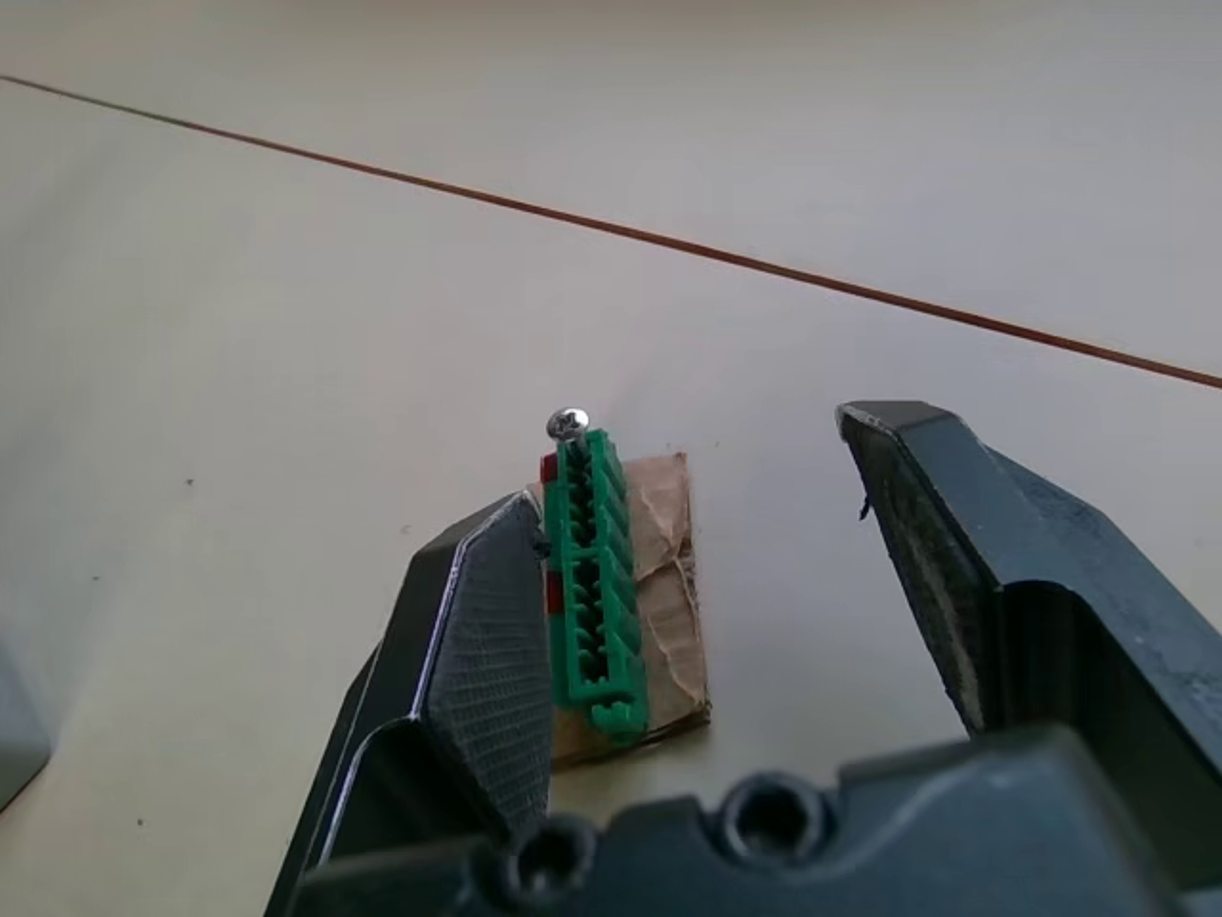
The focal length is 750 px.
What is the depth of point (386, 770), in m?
0.064
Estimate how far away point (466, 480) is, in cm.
15.6
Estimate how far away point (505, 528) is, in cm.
9.4
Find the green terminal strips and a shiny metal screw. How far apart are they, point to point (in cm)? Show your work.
Green terminal strips: pixel (594, 583), depth: about 12.2 cm
Shiny metal screw: pixel (566, 423), depth: about 13.7 cm
Gap in the image plane: about 2.7 cm
Depth gap = 13.7 - 12.2 = 1.5 cm
Distance = sqrt(gap in the image plane^2 + depth gap^2) = sqrt(2.7^2 + 1.5^2) = 3.1 cm
